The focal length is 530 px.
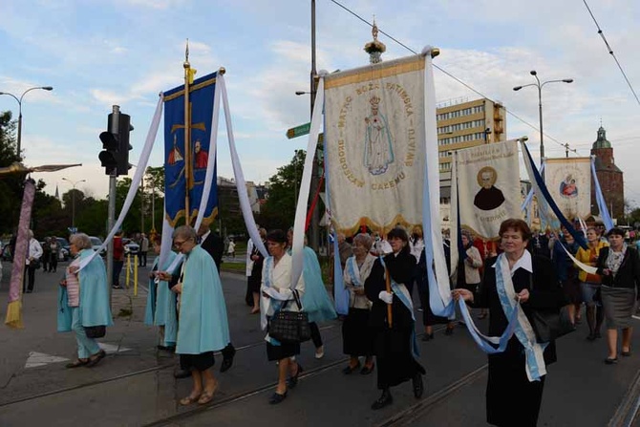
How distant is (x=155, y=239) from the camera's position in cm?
841

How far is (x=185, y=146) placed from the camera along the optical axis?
6.98 metres

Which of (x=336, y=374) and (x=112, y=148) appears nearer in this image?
(x=336, y=374)

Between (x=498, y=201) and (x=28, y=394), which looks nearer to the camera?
(x=28, y=394)

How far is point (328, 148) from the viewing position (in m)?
5.98

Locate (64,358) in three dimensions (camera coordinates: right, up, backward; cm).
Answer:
(-340, -193, -707)

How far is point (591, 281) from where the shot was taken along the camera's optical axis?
8.06 meters

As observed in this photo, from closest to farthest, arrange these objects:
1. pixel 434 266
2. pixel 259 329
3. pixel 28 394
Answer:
pixel 434 266 < pixel 28 394 < pixel 259 329

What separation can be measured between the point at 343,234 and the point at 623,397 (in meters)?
3.29

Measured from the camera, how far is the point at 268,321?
5551 mm

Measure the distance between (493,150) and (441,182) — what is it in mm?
45678

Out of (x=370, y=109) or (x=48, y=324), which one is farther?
(x=48, y=324)

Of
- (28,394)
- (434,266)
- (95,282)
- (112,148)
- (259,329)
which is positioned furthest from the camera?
(259,329)

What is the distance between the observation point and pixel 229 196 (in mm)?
69125

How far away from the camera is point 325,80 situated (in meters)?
6.02

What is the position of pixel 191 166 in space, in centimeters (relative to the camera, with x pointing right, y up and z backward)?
(-168, 61, -696)

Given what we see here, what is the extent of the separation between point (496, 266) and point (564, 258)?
6.21 meters

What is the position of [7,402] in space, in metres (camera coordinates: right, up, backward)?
(-3.08, -1.86, -5.23)

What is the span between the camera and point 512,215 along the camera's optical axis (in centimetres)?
1032

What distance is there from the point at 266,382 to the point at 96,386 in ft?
6.08

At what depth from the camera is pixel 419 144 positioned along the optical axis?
519 centimetres

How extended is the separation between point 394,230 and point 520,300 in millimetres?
1725

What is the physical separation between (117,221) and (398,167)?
368cm
